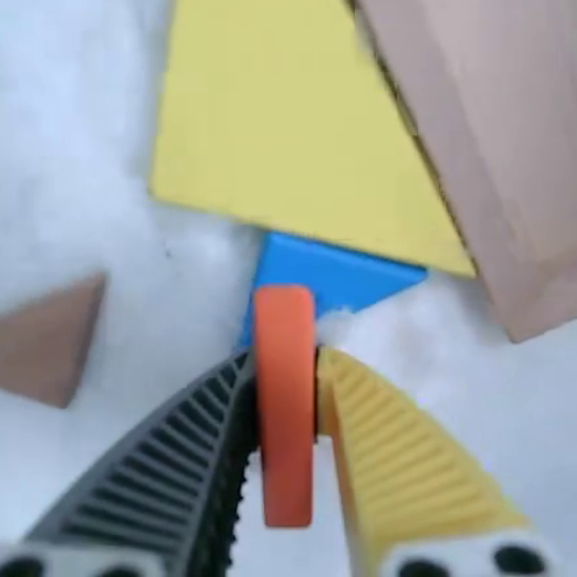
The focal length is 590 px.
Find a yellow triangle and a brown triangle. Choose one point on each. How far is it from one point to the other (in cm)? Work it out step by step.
Yellow triangle: at (275, 118), depth ≈ 11.0 cm
Brown triangle: at (25, 342), depth ≈ 13.0 cm
Offset in the image plane ≈ 7.1 cm
Depth offset = 13.0 - 11.0 = 2.0 cm
Distance = √(offset in the image plane² + depth offset²) = √(7.1² + 2.0²) = 7.4 cm
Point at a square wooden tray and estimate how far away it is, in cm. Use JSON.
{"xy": [471, 197], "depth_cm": 11.7}
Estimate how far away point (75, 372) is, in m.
0.135
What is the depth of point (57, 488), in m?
0.156
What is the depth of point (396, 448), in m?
0.097
